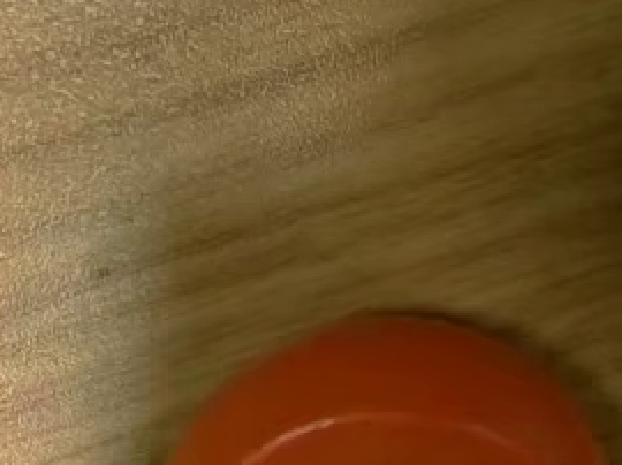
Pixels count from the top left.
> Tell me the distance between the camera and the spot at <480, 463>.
around 7.2 cm
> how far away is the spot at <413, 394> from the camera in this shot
around 7.4 cm
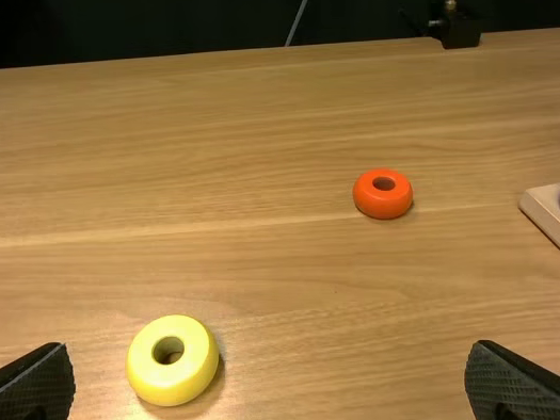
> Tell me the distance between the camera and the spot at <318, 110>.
around 44.1 cm
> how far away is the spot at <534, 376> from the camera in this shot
around 6.9 cm
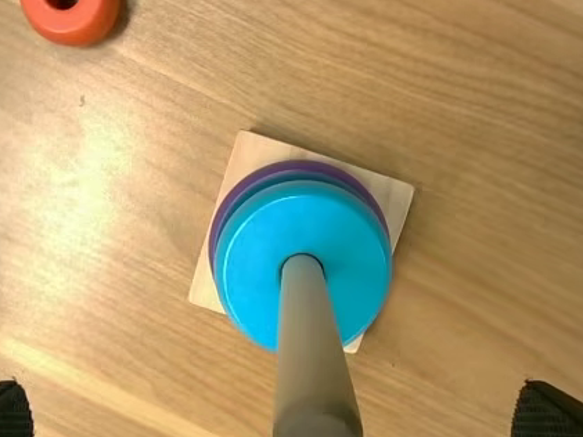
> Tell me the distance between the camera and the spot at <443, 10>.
around 24.9 cm
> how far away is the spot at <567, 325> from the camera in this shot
around 27.2 cm
